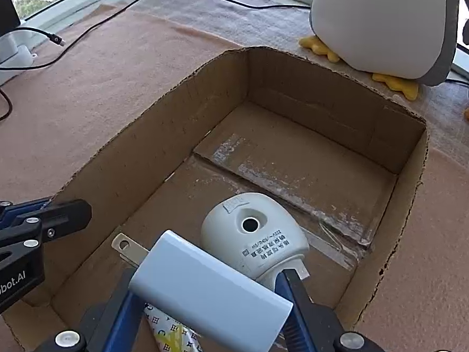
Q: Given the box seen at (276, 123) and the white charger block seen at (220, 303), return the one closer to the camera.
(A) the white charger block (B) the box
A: (A)
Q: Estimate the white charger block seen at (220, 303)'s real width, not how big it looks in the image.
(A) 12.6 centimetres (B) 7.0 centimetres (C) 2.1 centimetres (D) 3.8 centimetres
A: (C)
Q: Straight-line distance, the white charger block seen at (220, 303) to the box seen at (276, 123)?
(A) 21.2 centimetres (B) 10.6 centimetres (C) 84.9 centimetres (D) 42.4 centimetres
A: (A)
